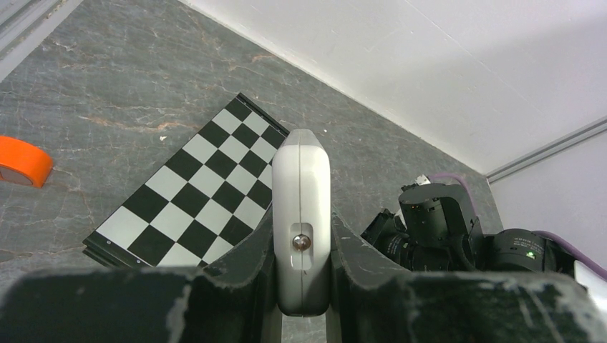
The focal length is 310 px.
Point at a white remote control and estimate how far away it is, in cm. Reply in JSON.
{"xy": [301, 179], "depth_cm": 8.5}
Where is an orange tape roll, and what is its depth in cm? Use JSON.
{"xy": [21, 161], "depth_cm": 30.9}
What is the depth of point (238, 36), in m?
0.644
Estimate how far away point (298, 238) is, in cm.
8.8
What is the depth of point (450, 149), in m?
0.924
